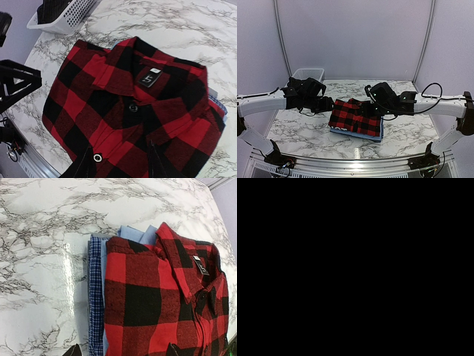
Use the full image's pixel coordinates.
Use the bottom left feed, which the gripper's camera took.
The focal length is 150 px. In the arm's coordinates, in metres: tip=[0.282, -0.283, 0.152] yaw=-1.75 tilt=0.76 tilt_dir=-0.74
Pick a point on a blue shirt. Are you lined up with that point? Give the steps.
Blue shirt: pixel (133, 234)
Spot straight below the gripper: (108, 343)
Offset right in the picture ~ 0.052 m
Offset up in the picture ~ 0.129 m
Picture right, in the arm's axes = (cos(yaw), sin(yaw)) = (cos(-1.75), sin(-1.75)) = (-0.178, -0.984)
Picture up, in the arm's axes = (-sin(yaw), cos(yaw)) = (0.984, -0.178)
Move = offset right * picture right + offset up * picture up = 0.052 * (-0.178, -0.984) + 0.129 * (0.984, -0.178) = (0.118, -0.074) m
Goal = tip + move = (0.282, -0.283) + (0.118, -0.074) = (0.400, -0.357) m
Length of the move = sqrt(0.118**2 + (-0.074)**2) = 0.139 m
Lined up (within 0.02 m)? 0.139 >= 0.02, so no
